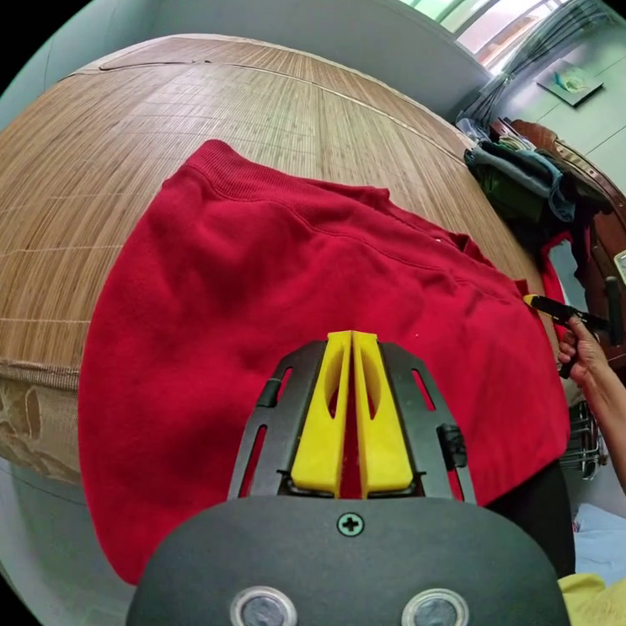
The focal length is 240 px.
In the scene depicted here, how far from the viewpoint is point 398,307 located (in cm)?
22.5

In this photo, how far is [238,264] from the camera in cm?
16.6

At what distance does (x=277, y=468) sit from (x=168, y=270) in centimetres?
13.5

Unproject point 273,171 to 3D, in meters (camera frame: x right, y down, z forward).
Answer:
(-0.047, -0.153, 0.236)

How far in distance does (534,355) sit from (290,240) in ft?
1.428

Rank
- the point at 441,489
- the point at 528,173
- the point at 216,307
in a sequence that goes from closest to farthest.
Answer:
the point at 441,489, the point at 216,307, the point at 528,173

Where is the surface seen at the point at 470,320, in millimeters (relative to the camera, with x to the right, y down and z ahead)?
(200, 6, 261)

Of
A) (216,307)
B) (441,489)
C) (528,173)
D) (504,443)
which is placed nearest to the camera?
(441,489)

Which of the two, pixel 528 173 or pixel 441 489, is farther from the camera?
pixel 528 173

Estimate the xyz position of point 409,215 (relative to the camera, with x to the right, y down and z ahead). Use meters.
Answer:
(0.153, -0.165, 0.357)

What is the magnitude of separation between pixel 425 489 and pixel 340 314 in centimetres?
15.2

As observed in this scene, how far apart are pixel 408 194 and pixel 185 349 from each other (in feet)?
1.516

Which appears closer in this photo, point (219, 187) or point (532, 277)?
point (219, 187)

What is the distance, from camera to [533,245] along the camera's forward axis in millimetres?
716

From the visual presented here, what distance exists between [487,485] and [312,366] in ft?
0.873

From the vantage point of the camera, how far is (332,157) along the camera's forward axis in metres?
0.364

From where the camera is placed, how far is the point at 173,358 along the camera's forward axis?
129 millimetres

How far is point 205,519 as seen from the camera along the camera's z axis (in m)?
0.042

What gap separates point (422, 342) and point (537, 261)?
1.004 metres

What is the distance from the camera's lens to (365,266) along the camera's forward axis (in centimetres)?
23.0

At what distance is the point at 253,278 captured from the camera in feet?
0.569

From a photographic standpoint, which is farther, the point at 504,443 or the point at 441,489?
the point at 504,443

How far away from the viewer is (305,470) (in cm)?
6.0
